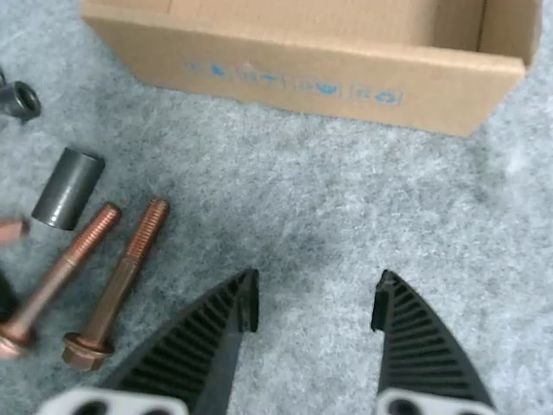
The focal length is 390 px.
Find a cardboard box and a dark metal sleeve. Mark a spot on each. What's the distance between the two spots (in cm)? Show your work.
Cardboard box: pixel (430, 65), depth ≈ 12.2 cm
Dark metal sleeve: pixel (78, 172), depth ≈ 17.4 cm
Difference in the image plane ≈ 14.1 cm
Depth difference = 17.4 - 12.2 = 5.2 cm
Distance = √(difference in the image plane² + depth difference²) = √(14.1² + 5.2²) = 15.0 cm
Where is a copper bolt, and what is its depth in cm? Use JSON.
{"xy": [15, 341], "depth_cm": 16.0}
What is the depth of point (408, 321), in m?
0.10
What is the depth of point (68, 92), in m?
0.19
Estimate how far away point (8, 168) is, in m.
0.18
